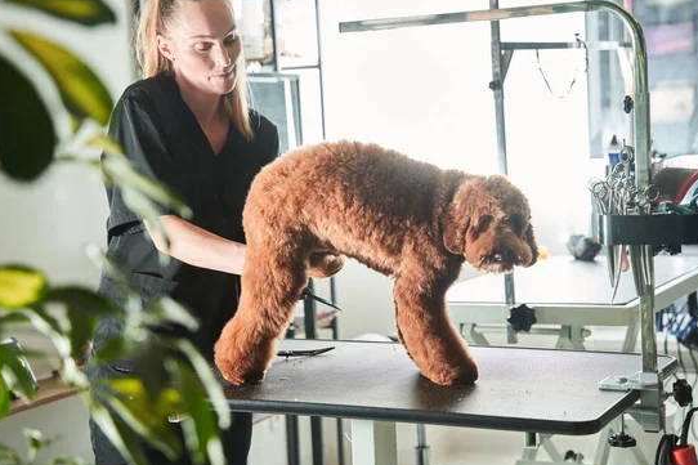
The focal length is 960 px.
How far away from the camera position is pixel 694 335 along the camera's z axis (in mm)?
2727

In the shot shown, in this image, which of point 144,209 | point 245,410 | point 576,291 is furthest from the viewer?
point 576,291

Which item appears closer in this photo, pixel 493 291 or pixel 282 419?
pixel 493 291

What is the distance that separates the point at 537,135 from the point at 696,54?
2.05ft

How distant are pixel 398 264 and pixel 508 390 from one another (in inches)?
8.5

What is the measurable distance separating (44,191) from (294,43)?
1217 millimetres

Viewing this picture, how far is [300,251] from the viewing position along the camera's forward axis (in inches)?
49.5

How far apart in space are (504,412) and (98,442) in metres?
0.69

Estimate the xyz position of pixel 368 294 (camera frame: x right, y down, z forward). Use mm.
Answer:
(78, 240, 3720)

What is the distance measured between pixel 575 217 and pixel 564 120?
363mm

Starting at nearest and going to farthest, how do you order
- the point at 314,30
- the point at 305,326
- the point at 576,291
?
the point at 576,291
the point at 305,326
the point at 314,30

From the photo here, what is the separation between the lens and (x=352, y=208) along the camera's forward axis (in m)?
1.20

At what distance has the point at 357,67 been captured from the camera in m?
3.75

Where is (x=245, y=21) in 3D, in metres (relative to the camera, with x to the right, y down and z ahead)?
(-0.31, -0.63, 2.86)

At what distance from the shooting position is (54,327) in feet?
1.35

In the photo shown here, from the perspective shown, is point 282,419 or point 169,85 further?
point 282,419

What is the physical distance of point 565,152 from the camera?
351 cm

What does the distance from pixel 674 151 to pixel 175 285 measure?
2.48m

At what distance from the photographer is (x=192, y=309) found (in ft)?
4.81

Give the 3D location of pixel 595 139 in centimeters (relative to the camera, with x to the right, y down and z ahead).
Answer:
(91, -34, 351)

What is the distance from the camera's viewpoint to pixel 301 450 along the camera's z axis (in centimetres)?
327

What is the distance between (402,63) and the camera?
3688 millimetres

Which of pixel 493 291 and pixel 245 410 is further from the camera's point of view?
pixel 493 291
